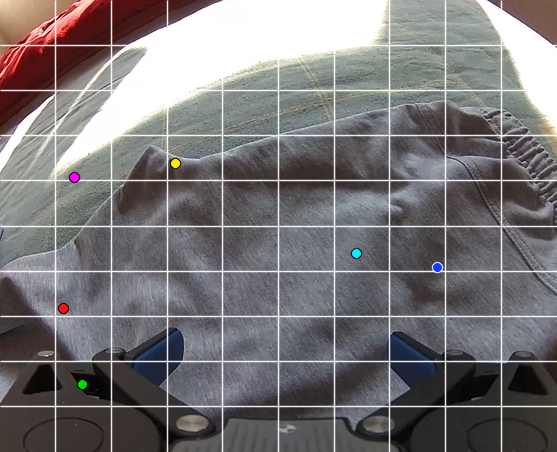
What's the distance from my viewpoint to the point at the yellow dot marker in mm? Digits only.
249
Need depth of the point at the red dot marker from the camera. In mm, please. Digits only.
226
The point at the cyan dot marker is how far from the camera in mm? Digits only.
185
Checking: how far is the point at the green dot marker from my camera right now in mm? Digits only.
71
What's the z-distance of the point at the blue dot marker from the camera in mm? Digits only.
168
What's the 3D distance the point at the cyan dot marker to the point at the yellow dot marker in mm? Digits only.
162
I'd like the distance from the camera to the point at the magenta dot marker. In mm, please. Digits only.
320
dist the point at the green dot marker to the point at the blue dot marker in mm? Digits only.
181
